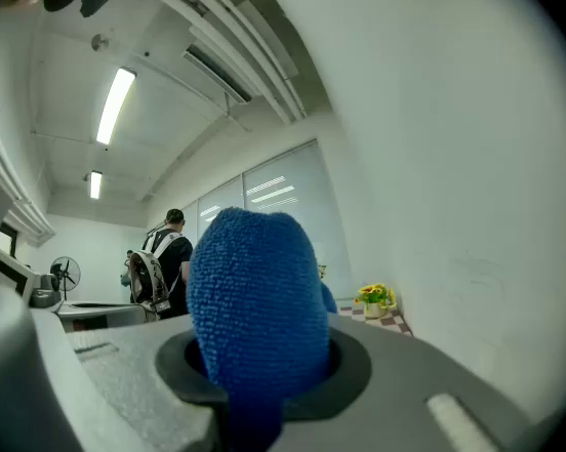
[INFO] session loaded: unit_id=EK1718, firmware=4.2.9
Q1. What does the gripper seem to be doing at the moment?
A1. Handling a blue cloth

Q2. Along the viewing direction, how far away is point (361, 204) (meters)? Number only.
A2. 1.31

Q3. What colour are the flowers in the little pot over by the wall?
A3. Mostly yellow

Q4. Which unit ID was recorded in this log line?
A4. The recorded unit ID is EK1718.

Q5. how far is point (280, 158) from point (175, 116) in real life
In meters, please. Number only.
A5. 1.85

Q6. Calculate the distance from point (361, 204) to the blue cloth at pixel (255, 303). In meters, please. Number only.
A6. 1.45

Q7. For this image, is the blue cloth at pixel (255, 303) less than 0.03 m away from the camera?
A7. no

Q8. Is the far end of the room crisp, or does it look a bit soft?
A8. A bit soft

